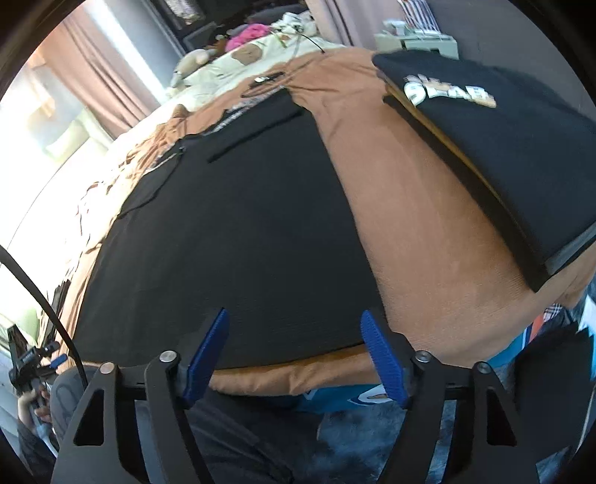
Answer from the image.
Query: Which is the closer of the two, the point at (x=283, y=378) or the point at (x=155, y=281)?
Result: Should be the point at (x=283, y=378).
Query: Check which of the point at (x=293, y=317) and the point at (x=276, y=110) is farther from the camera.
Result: It would be the point at (x=276, y=110).
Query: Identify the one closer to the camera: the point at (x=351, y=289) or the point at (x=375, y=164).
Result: It's the point at (x=351, y=289).
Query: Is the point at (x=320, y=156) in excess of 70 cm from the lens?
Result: No
